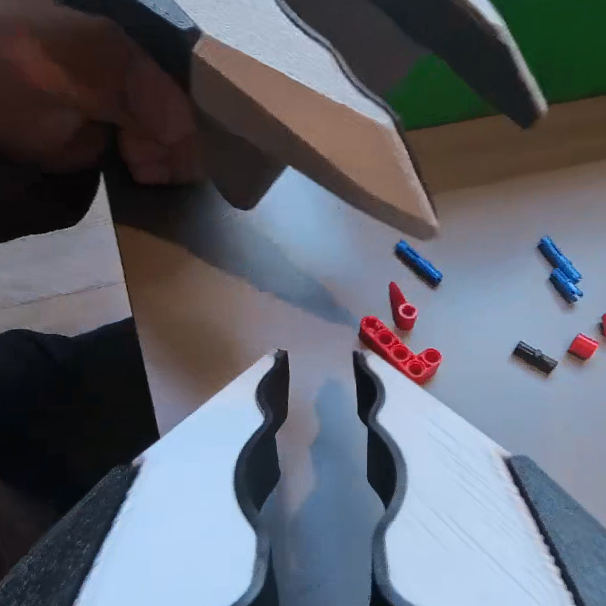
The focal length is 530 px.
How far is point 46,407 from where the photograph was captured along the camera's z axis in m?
0.306

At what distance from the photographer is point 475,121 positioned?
278 mm

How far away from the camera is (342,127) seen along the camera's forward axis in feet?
0.405

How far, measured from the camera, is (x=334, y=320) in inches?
8.05

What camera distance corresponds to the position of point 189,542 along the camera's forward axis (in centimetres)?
7.4

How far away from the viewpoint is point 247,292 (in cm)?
21.2

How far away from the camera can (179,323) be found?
0.203 m
